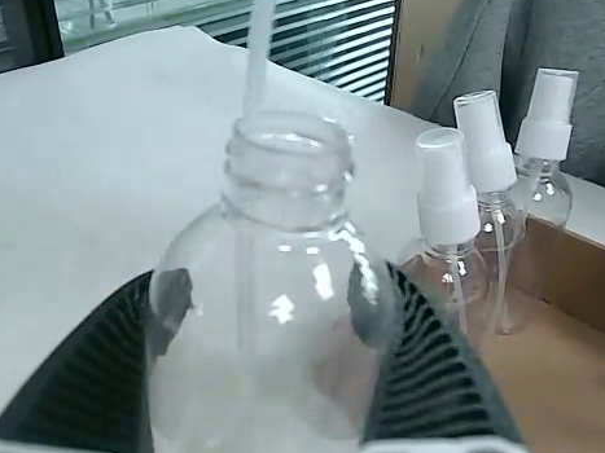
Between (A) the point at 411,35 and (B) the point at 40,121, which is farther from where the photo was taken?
(A) the point at 411,35

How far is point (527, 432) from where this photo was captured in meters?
0.298

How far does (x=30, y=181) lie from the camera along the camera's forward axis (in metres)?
0.472

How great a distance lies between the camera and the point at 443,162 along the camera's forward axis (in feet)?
0.758

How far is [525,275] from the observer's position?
335 mm

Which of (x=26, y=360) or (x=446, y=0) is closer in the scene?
(x=26, y=360)

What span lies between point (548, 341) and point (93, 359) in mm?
309

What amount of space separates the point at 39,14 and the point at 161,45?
0.562 ft

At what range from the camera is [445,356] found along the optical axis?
10.0 cm

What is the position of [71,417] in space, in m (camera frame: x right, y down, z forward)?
(-0.034, 0.028, 0.086)

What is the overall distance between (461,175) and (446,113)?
1.211 feet

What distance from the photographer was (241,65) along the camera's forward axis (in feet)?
2.350

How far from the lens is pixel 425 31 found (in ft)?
3.444

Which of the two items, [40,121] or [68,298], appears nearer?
[68,298]

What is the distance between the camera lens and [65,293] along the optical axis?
36.4 centimetres

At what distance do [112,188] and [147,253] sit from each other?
9.7cm

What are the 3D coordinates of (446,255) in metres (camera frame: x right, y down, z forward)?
(0.060, 0.012, 0.247)
